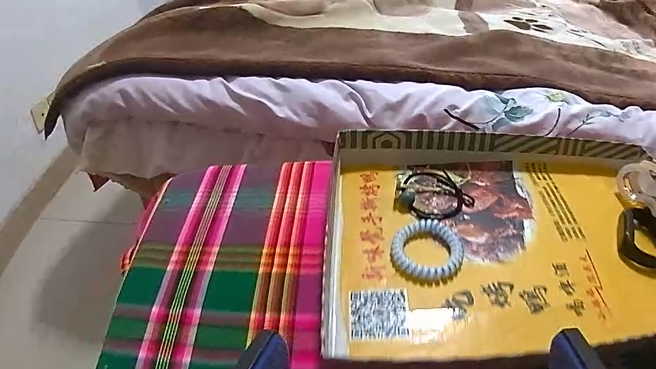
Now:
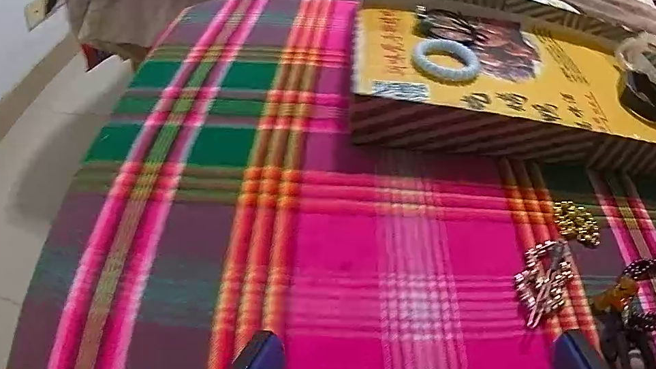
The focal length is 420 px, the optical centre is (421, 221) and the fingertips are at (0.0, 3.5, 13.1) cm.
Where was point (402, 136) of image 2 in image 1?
out of view
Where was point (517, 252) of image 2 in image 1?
out of view
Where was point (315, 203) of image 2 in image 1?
out of view
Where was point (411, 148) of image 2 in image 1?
out of view
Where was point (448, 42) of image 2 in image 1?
[430, 223]
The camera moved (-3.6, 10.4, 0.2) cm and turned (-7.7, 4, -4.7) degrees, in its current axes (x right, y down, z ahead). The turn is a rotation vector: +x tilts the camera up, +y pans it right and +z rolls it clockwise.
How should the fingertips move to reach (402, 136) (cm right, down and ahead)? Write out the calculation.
Match in image 1: out of view, so can't triangulate
Depth by eye ≈ 23.2 cm
Right of the camera = (x − centre x) × depth ÷ focal length = (402 − 421) × 23.2 ÷ 420 = -1.0 cm
Down from the camera = (y − centre y) × depth ÷ focal length = (136 − 221) × 23.2 ÷ 420 = -4.7 cm
Offset = (right, down, depth) − fingertips = (-1.0, -4.7, 23.2) − (0.0, 3.5, 13.1) = (-1.0, -8.2, 10.1) cm
Would closing now pinch that exact spot? no
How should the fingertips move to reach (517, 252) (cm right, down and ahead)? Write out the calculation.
Match in image 1: out of view, so can't triangulate
Depth by eye ≈ 20.9 cm
Right of the camera = (x − centre x) × depth ÷ focal length = (517 − 421) × 20.9 ÷ 420 = 4.8 cm
Down from the camera = (y − centre y) × depth ÷ focal length = (252 − 221) × 20.9 ÷ 420 = 1.5 cm
Offset = (right, down, depth) − fingertips = (4.8, 1.5, 20.9) − (0.0, 3.5, 13.1) = (4.8, -2.0, 7.8) cm
Would closing now pinch that exact spot? no
